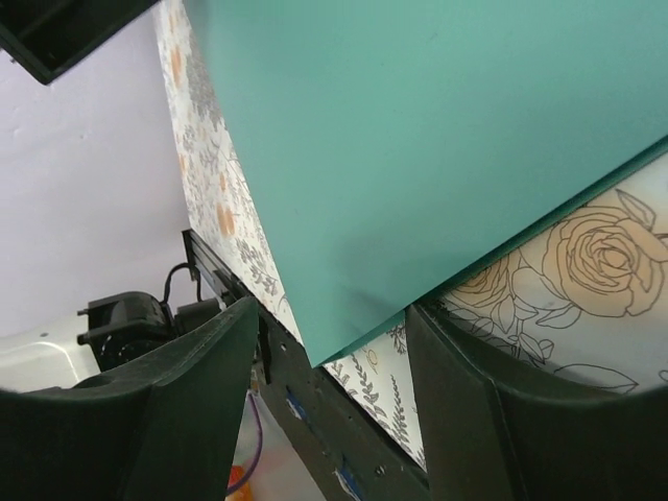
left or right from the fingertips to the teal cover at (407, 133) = right
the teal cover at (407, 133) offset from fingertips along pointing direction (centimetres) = 3.5
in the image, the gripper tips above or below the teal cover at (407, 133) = below
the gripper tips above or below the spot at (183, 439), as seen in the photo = above
